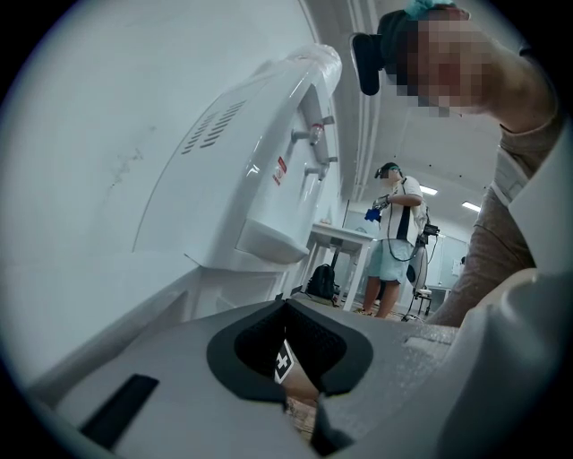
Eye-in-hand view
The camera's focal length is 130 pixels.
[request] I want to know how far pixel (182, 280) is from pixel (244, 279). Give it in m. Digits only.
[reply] 0.162
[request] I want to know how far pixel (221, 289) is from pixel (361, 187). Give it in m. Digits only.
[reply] 4.340
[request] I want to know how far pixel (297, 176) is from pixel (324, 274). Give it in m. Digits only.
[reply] 1.967
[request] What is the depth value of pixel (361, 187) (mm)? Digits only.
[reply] 3598
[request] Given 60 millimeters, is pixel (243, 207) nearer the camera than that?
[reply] No
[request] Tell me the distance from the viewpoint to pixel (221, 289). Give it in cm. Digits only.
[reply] 18.4
